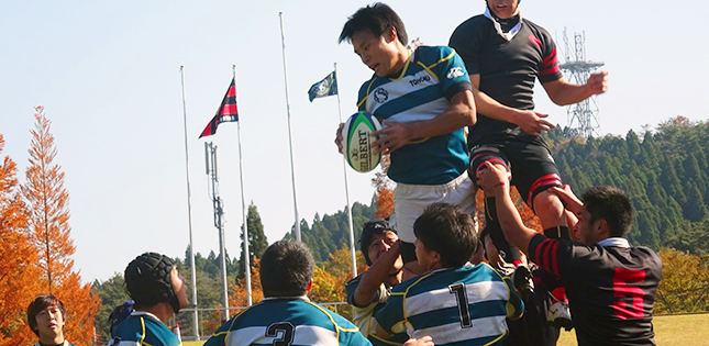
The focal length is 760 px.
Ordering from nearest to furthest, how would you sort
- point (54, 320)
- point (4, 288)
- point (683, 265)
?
point (54, 320), point (4, 288), point (683, 265)

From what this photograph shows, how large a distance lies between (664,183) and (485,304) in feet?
268

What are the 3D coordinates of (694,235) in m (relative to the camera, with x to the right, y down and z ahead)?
(24.96, 4.60, 55.50)

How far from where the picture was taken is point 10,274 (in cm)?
2953

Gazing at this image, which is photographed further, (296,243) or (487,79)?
(487,79)

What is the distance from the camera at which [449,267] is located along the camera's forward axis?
13.9ft

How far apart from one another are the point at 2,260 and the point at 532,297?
28.7 metres

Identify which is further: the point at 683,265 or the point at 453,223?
the point at 683,265

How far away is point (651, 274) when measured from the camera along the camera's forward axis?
4.27 meters

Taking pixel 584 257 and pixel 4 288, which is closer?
pixel 584 257

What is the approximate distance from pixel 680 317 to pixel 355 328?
15159mm

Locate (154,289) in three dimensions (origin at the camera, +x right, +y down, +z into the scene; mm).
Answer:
(-1213, 706, 4578)

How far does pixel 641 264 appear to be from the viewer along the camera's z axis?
4.25m

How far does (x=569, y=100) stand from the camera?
19.5 ft

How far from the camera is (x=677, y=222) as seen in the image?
70750mm

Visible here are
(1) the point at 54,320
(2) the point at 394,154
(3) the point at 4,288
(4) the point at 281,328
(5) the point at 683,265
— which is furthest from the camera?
(5) the point at 683,265

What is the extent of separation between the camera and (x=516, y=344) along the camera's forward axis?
183 inches

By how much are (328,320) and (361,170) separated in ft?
5.09

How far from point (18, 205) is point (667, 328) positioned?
28168mm

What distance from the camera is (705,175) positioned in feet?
253

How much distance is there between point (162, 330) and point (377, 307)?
1.45 meters

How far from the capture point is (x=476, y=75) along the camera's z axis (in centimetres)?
552

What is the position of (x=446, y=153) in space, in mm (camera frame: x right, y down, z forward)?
(624, -134, 5105)
